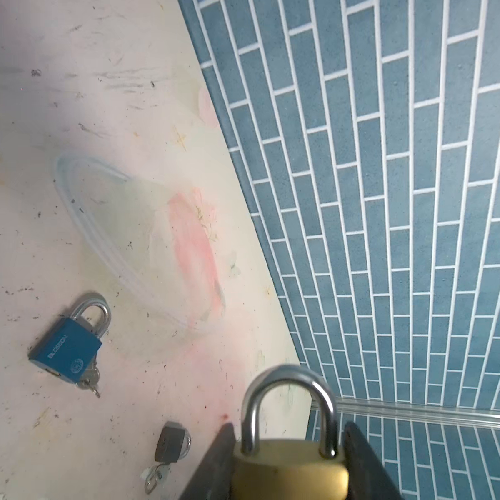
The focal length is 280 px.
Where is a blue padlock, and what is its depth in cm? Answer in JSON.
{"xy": [66, 351], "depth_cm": 21.4}
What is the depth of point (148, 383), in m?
0.30
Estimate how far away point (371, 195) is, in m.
0.51
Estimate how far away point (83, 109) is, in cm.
25.2
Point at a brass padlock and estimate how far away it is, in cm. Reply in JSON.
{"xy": [282, 469], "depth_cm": 7.9}
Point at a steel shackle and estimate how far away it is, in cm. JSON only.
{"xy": [285, 373], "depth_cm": 8.3}
